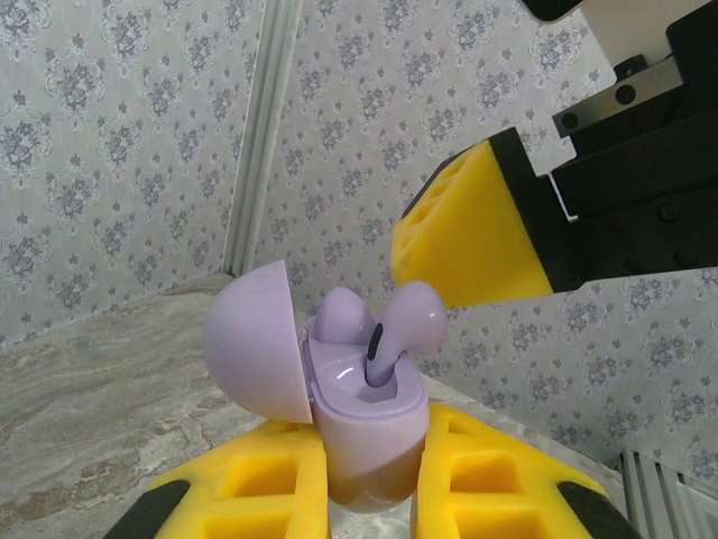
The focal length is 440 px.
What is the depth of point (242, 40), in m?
0.676
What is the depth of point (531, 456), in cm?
6.8
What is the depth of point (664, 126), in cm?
13.7
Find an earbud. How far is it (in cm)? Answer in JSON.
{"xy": [412, 326], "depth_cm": 8.7}
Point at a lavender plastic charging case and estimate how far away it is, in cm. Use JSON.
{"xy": [367, 426], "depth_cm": 7.0}
